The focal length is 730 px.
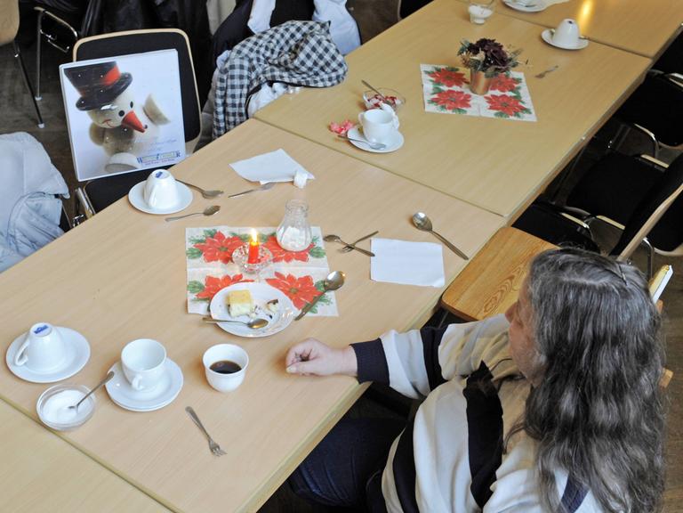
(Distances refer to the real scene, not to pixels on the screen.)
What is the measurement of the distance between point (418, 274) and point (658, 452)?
712 millimetres

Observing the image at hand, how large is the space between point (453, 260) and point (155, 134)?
102cm

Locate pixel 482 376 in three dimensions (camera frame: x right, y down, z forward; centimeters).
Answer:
(27, 23, 139)

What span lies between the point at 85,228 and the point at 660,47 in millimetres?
2386

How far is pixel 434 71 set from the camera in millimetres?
2627

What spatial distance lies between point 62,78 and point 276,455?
1.24 m

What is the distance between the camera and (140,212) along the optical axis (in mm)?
1824

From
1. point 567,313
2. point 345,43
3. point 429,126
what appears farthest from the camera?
point 345,43

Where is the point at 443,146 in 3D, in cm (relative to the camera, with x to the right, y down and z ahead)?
(31, -33, 222)

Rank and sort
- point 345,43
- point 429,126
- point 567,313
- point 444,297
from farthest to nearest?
1. point 345,43
2. point 429,126
3. point 444,297
4. point 567,313

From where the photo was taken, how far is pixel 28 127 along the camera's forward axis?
3496 millimetres

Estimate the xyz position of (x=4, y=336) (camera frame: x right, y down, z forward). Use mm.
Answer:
(-677, 160, 1461)

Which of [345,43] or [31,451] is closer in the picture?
[31,451]

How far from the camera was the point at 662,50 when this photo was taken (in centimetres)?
297

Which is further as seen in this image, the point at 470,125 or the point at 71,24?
the point at 71,24

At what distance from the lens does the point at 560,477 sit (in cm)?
113

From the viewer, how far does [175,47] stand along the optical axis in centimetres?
245

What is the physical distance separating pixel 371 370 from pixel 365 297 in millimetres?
238

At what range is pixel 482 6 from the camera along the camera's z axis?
301 cm

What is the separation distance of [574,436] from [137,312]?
92 cm

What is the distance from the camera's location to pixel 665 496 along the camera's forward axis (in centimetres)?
223

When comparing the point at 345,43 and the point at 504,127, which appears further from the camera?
the point at 345,43

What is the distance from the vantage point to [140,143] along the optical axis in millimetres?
2219
